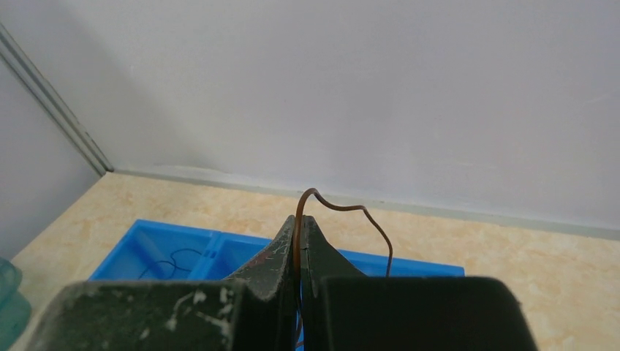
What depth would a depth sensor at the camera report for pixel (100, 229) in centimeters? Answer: 63.9 centimeters from the camera.
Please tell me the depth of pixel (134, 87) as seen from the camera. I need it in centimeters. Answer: Roughly 60.3 centimeters from the viewpoint.
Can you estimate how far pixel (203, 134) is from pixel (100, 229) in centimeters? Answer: 28.8 centimeters or so.
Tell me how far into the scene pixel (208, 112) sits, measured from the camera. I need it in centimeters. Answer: I'd say 59.2 centimeters.
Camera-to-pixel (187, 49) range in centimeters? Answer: 50.7 centimeters, roughly.
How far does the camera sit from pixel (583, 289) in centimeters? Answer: Maybe 41.1 centimeters.
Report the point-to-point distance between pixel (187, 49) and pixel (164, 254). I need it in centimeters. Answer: That's roughly 33.0 centimeters.
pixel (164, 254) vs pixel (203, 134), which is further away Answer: Farther: pixel (203, 134)
